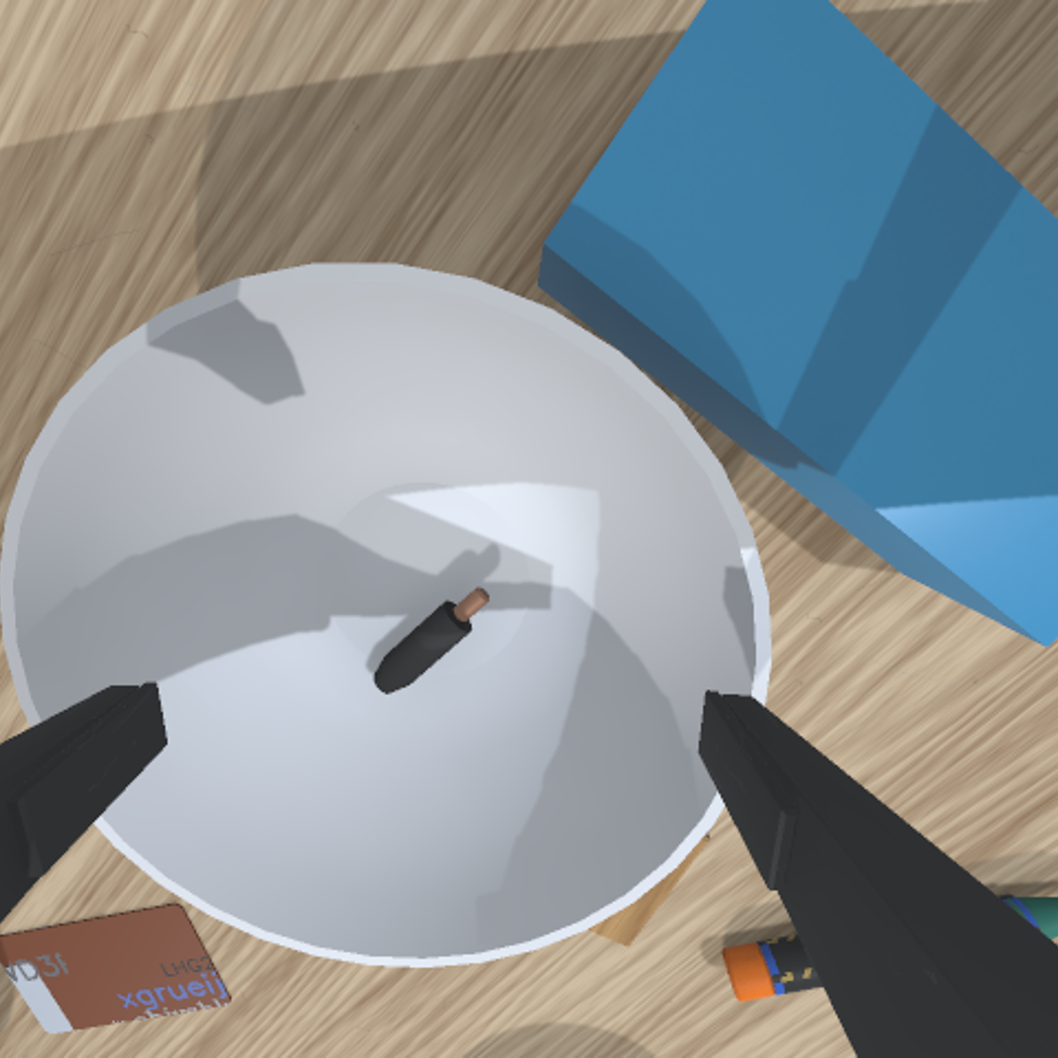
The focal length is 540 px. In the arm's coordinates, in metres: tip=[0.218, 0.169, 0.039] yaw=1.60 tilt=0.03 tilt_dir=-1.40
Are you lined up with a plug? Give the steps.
Plug: pixel (428, 642)
Spot straight below the gripper: (461, 605)
Error right in the image ≈ -0.009 m
Error up in the image ≈ -0.011 m
Image right, in the arm's axes = (cos(yaw), sin(yaw)) = (cos(1.60), sin(1.60)) = (-0.029, 1.000)
Image up, in the arm's axes = (-sin(yaw), cos(yaw)) = (-1.000, -0.029)
Move = error right * image right + error up * image up = -0.009 * (-0.029, 1.000) + (-0.011) * (-1.000, -0.029) = (0.011, -0.009) m
Target = tip + move = (0.218, 0.169) + (0.011, -0.009) = (0.229, 0.160) m
Distance to move = sqrt(0.011^2 + (-0.009)^2) = 0.014 m
Lined up (within 0.02 m)? 0.014 < 0.02, so yes
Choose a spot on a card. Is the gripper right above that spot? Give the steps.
Card: pixel (111, 968)
Spot straight below the gripper: (461, 605)
Error right in the image ≈ -0.146 m
Error up in the image ≈ -0.166 m
Image right, in the arm's axes = (cos(yaw), sin(yaw)) = (cos(1.60), sin(1.60)) = (-0.029, 1.000)
Image up, in the arm's axes = (-sin(yaw), cos(yaw)) = (-1.000, -0.029)
Move = error right * image right + error up * image up = -0.146 * (-0.029, 1.000) + (-0.166) * (-1.000, -0.029) = (0.170, -0.141) m
Target = tip + move = (0.218, 0.169) + (0.170, -0.141) = (0.388, 0.028) m
Distance to move = sqrt(0.170^2 + (-0.141)^2) = 0.221 m
Lined up (within 0.02 m)? 0.221 >= 0.02, so no
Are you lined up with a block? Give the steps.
Block: pixel (887, 318)
Spot straight below the gripper: (461, 605)
Error right in the image ≈ 0.084 m
Error up in the image ≈ 0.075 m
Image right, in the arm's axes = (cos(yaw), sin(yaw)) = (cos(1.60), sin(1.60)) = (-0.029, 1.000)
Image up, in the arm's axes = (-sin(yaw), cos(yaw)) = (-1.000, -0.029)
Move = error right * image right + error up * image up = 0.084 * (-0.029, 1.000) + 0.075 * (-1.000, -0.029) = (-0.077, 0.082) m
Target = tip + move = (0.218, 0.169) + (-0.077, 0.082) = (0.141, 0.251) m
Distance to move = sqrt((-0.077)^2 + 0.082^2) = 0.112 m
Lined up (within 0.02 m)? 0.112 >= 0.02, so no
